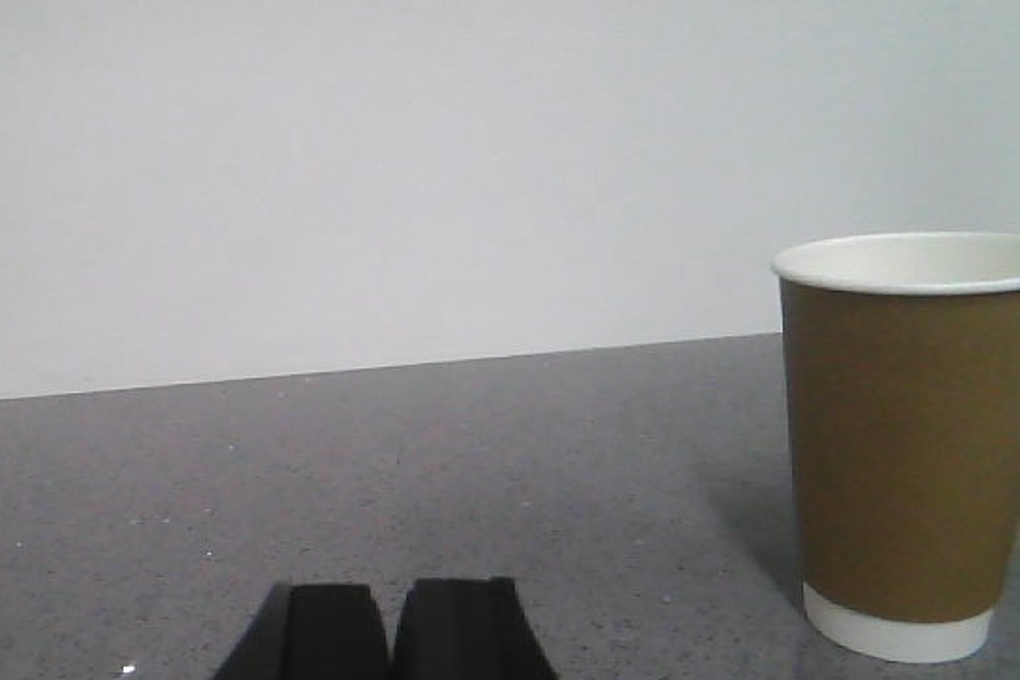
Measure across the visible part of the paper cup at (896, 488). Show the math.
Physical span ≈ 14.7 cm
Edges: (896, 234), (896, 661)
Apparent span = 661 - 234 = 427 px
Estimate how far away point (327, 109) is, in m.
0.656
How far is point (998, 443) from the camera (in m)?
0.278
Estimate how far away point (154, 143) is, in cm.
66.2
